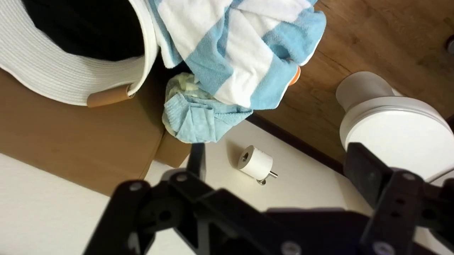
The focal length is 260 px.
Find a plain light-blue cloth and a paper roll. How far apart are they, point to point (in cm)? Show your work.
Plain light-blue cloth: pixel (198, 120), depth ≈ 69.2 cm
Paper roll: pixel (255, 162), depth ≈ 107.2 cm
Gap in the image plane ≈ 25.1 cm
Depth gap = 107.2 - 69.2 = 38.0 cm
Total distance = √(gap in the image plane² + depth gap²) = √(25.1² + 38.0²) = 45.5 cm
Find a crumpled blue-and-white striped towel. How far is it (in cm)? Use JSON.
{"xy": [245, 52], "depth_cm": 54.2}
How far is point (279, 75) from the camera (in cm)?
59.0
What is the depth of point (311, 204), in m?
1.268
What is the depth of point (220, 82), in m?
0.594
